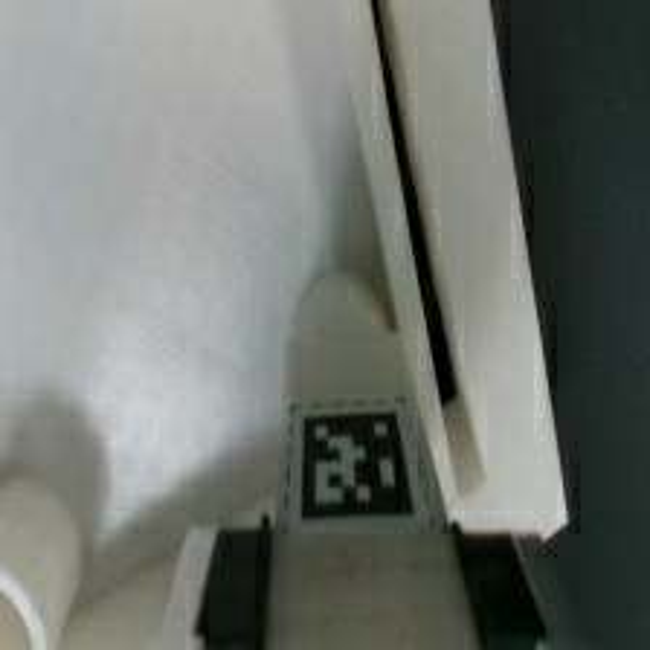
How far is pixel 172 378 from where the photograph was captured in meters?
0.145

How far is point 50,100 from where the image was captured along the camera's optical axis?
0.415 feet

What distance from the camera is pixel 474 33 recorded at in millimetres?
101

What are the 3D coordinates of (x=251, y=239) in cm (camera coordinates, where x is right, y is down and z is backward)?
(-2.4, -1.4, -13.7)

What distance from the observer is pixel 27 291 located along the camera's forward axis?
0.137 m

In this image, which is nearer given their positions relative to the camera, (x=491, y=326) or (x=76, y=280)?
(x=491, y=326)

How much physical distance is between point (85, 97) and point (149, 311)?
0.038 m

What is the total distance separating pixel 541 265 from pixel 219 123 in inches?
4.01

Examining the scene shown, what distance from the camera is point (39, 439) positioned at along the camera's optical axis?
147 mm

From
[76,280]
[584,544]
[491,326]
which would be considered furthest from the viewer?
[584,544]

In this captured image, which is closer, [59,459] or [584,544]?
[59,459]

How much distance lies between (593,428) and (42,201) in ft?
0.592

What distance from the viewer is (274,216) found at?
0.136 m

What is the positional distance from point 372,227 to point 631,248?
83 mm

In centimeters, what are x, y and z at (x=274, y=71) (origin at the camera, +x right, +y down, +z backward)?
(-1.5, -3.9, -12.7)

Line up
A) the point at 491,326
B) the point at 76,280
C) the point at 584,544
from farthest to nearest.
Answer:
the point at 584,544, the point at 76,280, the point at 491,326

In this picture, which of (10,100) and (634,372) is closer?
(10,100)

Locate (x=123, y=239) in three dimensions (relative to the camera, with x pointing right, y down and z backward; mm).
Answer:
(-61, -13, -135)

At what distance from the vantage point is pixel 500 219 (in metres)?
0.111

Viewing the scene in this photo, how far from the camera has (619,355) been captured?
154 millimetres

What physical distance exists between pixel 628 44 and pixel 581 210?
0.029m

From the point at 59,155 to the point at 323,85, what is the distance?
0.247 feet

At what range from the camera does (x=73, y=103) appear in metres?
0.127
